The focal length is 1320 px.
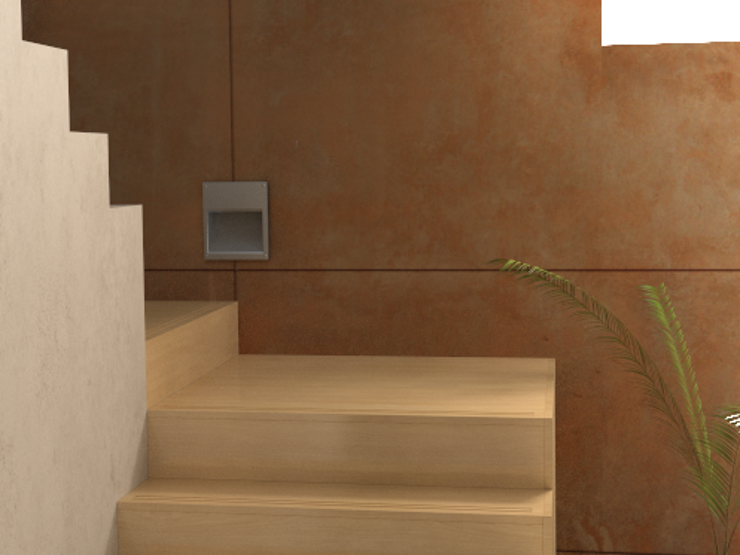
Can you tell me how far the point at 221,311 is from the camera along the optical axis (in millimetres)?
4214

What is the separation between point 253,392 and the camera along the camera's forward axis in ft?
12.2

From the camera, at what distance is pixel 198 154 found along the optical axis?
440 cm

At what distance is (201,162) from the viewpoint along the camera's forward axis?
14.5 feet

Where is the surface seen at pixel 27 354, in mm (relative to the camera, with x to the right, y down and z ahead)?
(-701, 158, 2682)

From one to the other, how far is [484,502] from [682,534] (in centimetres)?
133

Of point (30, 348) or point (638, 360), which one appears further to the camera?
point (638, 360)

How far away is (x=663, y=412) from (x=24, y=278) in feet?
7.63

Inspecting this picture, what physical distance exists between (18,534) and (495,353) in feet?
6.67

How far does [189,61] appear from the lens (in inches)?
172

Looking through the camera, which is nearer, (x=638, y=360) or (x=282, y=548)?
(x=282, y=548)

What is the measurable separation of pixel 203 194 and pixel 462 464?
1.51 meters

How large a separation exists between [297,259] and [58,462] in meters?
1.66

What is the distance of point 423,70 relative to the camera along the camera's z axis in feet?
14.0

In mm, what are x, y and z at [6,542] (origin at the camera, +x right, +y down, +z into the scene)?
(-715, 521, 2587)

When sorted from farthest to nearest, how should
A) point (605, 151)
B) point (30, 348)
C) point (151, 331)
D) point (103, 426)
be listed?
1. point (605, 151)
2. point (151, 331)
3. point (103, 426)
4. point (30, 348)

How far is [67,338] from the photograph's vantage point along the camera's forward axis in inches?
114

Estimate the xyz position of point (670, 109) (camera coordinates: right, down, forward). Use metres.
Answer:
(0.94, -0.53, 4.17)

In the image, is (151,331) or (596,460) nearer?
(151,331)

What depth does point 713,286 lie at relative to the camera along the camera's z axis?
4.20 m

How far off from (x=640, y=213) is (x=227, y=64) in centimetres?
143

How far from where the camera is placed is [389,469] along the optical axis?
3.38 m

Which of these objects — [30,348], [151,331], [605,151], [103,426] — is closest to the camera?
[30,348]
